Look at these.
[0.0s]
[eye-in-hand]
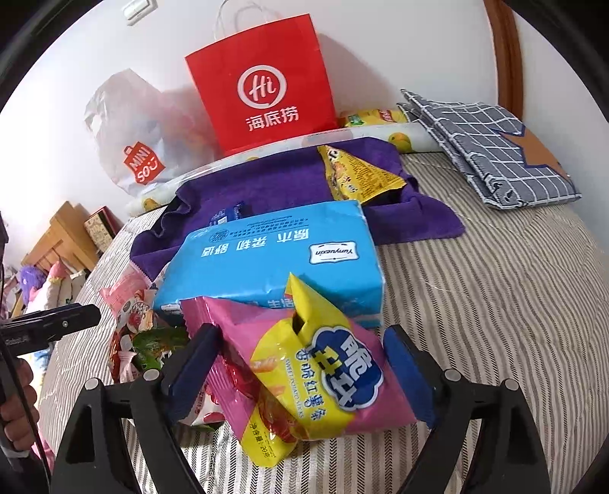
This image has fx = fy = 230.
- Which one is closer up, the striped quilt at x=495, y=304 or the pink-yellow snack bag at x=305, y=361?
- the pink-yellow snack bag
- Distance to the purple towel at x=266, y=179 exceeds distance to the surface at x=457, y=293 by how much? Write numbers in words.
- twenty centimetres
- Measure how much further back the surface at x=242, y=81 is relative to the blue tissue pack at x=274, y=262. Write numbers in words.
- sixteen centimetres
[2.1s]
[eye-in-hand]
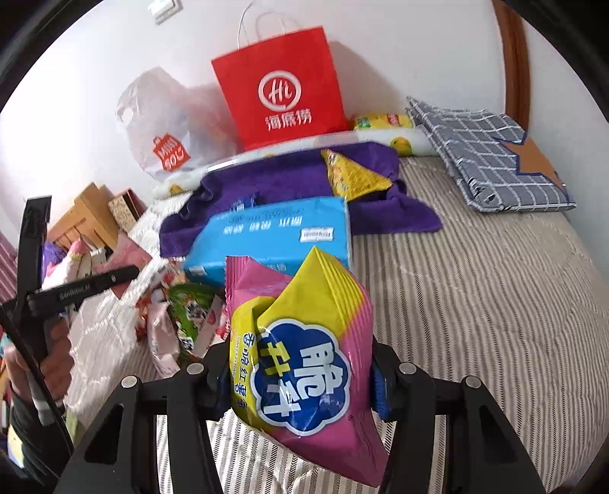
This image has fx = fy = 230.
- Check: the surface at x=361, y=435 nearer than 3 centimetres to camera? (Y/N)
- N
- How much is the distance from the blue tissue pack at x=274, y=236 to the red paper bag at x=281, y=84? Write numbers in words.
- thirty-five centimetres
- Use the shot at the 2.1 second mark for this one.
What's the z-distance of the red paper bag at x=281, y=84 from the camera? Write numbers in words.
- thirty-four centimetres
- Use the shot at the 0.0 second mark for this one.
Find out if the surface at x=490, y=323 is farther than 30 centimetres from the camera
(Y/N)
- N
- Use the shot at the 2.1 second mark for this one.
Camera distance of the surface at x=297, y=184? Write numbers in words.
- thirty-seven centimetres
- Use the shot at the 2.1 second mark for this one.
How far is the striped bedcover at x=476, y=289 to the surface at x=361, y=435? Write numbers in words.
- eighteen centimetres
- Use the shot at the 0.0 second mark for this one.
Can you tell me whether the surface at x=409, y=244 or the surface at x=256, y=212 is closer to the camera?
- the surface at x=409, y=244
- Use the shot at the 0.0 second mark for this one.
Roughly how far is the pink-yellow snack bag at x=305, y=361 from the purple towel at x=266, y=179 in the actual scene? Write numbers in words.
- thirty-two centimetres
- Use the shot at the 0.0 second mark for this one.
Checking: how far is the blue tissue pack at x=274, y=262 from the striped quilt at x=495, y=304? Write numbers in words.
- seventeen centimetres
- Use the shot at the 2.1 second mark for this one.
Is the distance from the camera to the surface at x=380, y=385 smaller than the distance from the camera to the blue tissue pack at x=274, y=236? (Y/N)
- Y
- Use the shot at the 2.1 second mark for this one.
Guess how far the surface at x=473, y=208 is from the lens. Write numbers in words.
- twenty-five centimetres
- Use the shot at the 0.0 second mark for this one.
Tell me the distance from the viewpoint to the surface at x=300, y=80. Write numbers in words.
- thirty centimetres
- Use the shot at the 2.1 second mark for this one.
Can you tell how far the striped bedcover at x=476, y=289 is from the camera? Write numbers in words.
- eighteen centimetres
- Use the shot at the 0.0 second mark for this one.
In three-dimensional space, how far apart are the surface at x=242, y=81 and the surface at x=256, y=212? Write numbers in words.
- twenty-five centimetres
